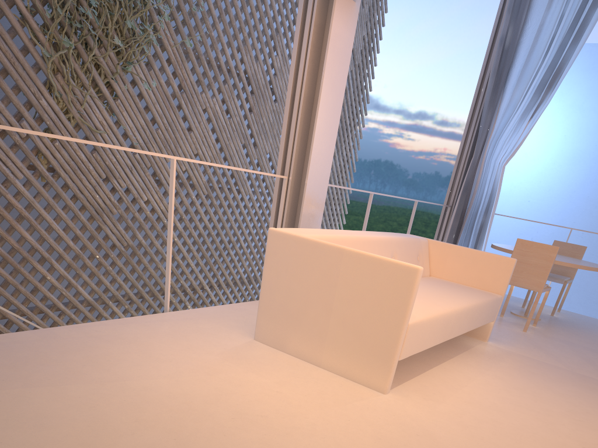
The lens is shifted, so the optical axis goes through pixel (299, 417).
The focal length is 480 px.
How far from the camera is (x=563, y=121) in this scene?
308 inches

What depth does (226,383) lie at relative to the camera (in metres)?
1.22

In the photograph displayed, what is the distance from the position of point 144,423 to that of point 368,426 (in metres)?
0.51

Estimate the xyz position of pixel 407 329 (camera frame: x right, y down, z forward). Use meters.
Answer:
(0.29, -0.23, 1.28)

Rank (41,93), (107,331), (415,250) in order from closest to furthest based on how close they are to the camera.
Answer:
(107,331)
(415,250)
(41,93)

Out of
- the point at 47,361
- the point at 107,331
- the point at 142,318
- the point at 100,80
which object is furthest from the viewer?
the point at 100,80

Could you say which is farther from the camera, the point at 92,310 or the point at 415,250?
the point at 92,310

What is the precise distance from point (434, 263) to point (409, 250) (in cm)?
22

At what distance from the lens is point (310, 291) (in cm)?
139

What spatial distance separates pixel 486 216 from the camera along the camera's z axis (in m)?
3.21

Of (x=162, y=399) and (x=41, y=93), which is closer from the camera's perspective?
(x=162, y=399)

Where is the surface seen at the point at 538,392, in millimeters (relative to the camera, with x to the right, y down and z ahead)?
(785, -79, 1578)

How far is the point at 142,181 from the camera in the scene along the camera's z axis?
308 cm

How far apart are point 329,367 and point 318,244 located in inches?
13.6

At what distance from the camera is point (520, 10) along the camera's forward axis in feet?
9.00

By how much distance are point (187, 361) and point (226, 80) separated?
10.0ft

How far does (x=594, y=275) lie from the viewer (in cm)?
813

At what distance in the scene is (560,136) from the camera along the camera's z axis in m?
7.89

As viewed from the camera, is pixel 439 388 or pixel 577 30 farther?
pixel 577 30

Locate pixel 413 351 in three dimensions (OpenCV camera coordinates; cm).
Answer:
(33, -19, 137)

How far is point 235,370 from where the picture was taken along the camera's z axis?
131 centimetres

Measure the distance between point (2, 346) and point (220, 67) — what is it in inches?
125

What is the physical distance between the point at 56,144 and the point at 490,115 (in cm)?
254
